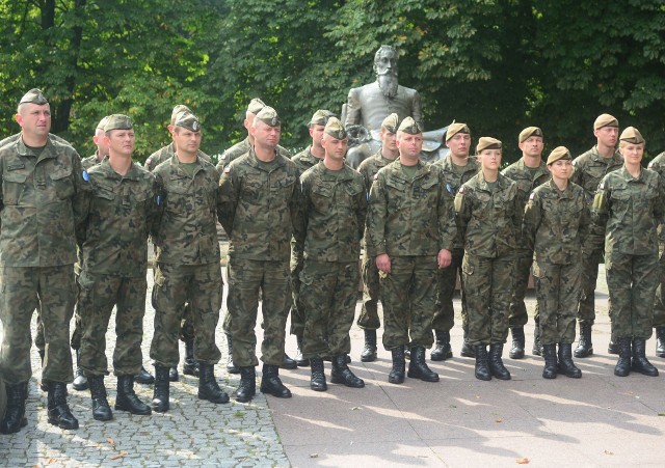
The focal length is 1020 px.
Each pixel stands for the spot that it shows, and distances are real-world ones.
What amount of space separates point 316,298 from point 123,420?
190 centimetres

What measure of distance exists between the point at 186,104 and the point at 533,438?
1761cm

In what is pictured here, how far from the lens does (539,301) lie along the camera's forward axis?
8.91m

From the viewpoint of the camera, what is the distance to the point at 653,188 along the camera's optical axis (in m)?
9.05

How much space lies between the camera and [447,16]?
2092 cm

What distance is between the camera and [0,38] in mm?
24641

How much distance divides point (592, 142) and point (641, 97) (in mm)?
2320

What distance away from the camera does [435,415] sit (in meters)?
7.65

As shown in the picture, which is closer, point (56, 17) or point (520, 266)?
point (520, 266)

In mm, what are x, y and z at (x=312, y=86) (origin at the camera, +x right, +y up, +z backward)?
(-460, 3348, -23172)

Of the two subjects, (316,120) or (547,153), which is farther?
(547,153)

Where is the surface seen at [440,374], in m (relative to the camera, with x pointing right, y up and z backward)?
(0.94, -1.23, -8.95)

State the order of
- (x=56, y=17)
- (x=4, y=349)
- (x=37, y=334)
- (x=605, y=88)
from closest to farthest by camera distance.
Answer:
(x=4, y=349) < (x=37, y=334) < (x=605, y=88) < (x=56, y=17)

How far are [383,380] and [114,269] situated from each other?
256cm

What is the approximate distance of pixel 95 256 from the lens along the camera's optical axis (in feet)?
24.6

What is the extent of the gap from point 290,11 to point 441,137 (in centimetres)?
1036

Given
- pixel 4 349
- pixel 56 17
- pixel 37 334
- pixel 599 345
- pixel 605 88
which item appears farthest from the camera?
pixel 56 17

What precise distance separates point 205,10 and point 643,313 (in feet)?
59.5

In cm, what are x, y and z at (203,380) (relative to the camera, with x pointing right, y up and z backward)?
(-101, -114, -797)

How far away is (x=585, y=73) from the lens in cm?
2109

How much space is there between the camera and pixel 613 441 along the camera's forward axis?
23.0ft

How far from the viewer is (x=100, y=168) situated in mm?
7535

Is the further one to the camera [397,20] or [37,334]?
[397,20]
